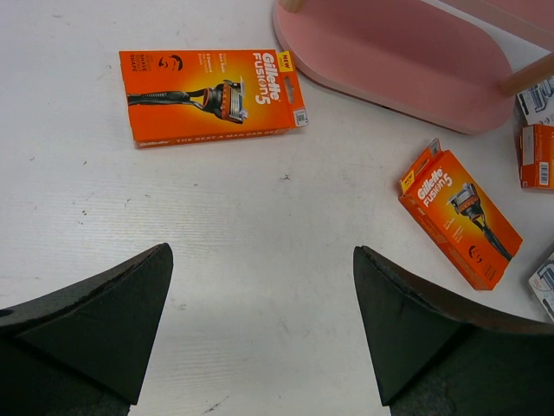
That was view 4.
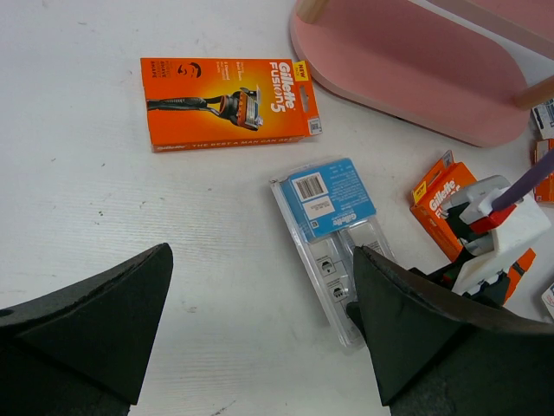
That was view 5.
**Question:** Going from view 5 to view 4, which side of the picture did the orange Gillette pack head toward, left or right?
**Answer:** right

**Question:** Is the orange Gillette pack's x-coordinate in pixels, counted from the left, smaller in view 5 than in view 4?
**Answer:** yes

